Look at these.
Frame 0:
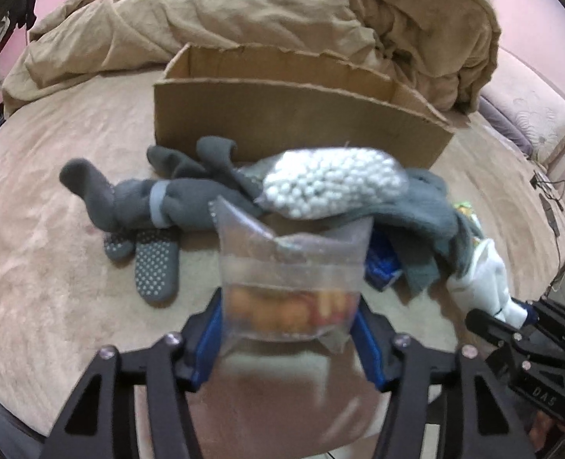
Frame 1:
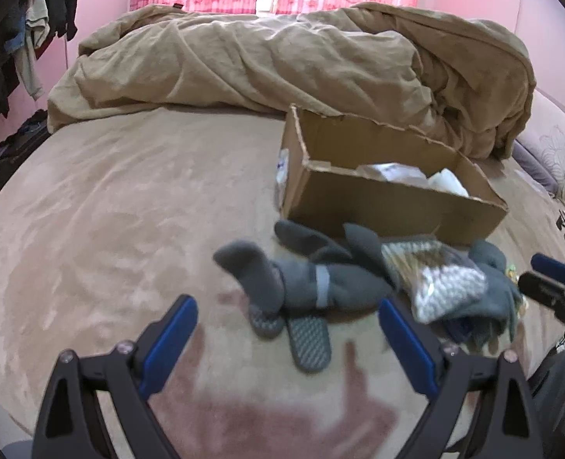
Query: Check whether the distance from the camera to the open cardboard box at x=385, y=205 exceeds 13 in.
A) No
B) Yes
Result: A)
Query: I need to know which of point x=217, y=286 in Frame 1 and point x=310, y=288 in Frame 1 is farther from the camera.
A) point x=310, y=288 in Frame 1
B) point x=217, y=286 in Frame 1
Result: B)
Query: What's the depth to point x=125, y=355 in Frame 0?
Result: 3 in
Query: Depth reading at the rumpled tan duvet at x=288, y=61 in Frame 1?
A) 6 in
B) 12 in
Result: B)
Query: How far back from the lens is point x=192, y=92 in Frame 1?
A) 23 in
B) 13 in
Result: B)
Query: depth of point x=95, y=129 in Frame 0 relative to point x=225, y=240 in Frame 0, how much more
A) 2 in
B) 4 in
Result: B)
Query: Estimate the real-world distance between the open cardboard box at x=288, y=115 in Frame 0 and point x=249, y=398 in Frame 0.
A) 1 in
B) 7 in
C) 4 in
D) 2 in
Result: B)
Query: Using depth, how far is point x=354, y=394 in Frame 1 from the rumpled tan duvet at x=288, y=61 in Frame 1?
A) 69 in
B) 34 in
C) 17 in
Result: C)
